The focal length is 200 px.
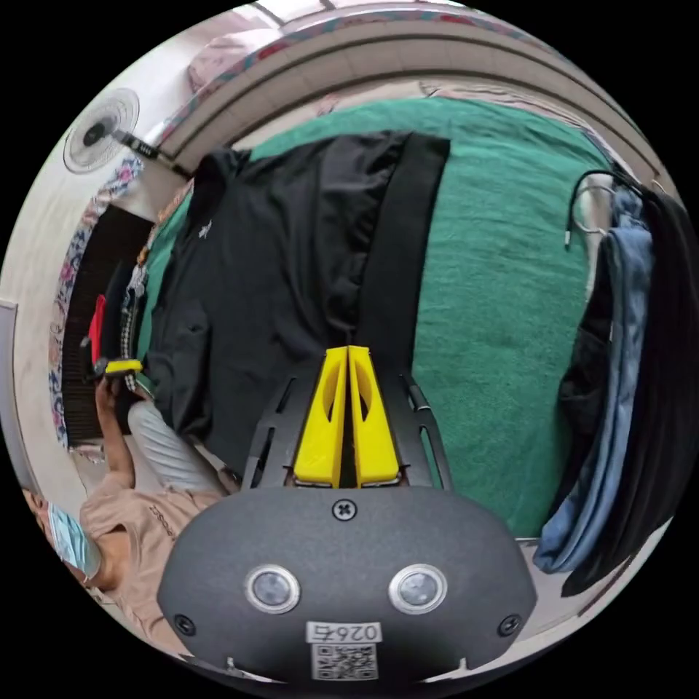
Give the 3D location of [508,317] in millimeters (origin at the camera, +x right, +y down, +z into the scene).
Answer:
(229, -54, 235)

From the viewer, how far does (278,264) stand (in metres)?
0.384

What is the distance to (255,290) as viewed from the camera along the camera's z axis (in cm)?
39.8

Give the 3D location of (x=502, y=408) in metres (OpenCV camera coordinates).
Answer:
(0.217, 0.075, 0.233)

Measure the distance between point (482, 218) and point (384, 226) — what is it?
16.7 cm

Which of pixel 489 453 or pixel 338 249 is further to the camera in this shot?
pixel 338 249

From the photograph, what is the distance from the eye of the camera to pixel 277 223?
40.2 cm

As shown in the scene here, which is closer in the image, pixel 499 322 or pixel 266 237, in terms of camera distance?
pixel 499 322

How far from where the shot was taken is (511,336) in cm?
23.4

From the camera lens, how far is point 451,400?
259 mm

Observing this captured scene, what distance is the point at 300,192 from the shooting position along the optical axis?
1.265 feet

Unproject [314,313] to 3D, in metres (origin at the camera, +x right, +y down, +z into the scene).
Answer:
(-0.058, -0.072, 0.342)

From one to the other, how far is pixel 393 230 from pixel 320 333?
21.1 cm

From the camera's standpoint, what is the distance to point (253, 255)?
1.356 feet

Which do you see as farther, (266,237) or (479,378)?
(266,237)

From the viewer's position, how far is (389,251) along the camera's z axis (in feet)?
0.976

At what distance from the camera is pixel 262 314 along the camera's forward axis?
1.262 feet

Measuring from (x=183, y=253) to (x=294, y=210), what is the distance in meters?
0.571

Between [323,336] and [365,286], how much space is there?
0.105m

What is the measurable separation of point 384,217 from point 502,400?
13.39 inches

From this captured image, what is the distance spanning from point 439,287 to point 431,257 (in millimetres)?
51
